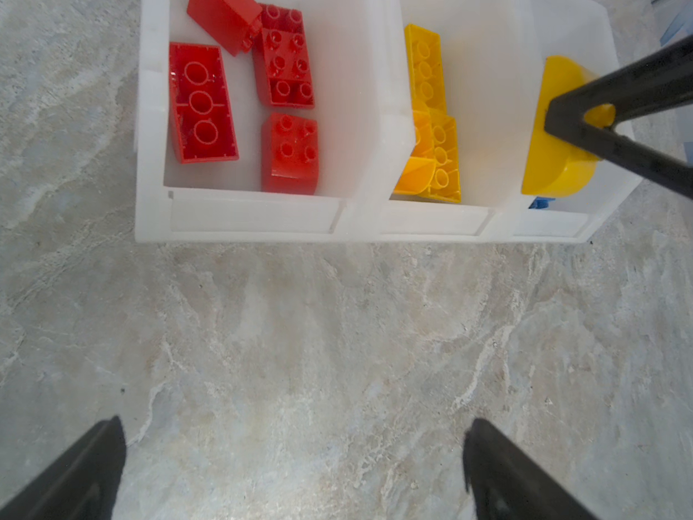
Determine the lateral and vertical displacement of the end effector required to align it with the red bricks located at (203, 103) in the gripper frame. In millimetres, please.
left: 48 mm / up: 50 mm
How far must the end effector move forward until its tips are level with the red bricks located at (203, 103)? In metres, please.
approx. 0.155 m
